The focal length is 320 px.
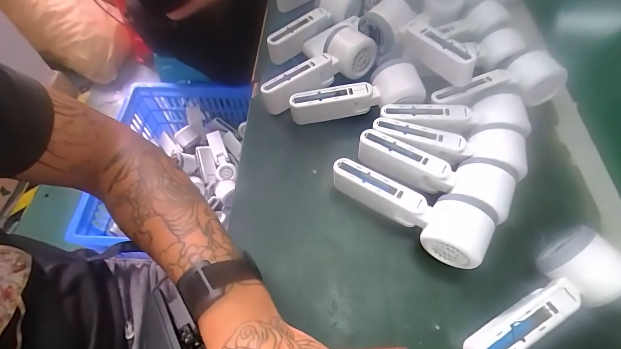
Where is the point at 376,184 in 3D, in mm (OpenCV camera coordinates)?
(69, 11, 333)

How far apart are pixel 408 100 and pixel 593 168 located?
222mm

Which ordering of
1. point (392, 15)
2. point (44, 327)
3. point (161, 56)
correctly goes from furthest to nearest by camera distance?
1. point (161, 56)
2. point (392, 15)
3. point (44, 327)

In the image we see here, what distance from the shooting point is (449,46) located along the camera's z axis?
0.357 meters

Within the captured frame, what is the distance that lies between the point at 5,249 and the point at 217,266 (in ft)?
0.540

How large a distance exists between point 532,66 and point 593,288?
0.253 m

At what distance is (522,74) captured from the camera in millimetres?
387

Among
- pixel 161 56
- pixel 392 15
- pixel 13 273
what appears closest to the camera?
pixel 13 273

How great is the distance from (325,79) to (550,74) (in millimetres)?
269

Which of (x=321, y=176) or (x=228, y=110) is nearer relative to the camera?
(x=321, y=176)

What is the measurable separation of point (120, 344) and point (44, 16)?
151.6 centimetres

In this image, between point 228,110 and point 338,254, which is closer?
point 338,254

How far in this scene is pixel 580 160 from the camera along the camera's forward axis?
14.64 inches

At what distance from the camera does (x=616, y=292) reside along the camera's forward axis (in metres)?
0.267

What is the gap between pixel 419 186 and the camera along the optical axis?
1.170 ft

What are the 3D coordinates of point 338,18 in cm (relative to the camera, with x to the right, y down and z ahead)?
(3.9, -22.2, 45.4)

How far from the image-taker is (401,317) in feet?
1.002

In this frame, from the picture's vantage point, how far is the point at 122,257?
46.9 cm

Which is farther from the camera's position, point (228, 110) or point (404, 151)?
point (228, 110)

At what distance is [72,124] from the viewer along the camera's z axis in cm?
28.5

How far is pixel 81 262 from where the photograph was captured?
15.64 inches

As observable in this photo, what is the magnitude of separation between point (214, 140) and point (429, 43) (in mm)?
645

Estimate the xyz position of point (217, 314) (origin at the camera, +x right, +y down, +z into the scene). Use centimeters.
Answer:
(-6.8, 10.2, 23.4)
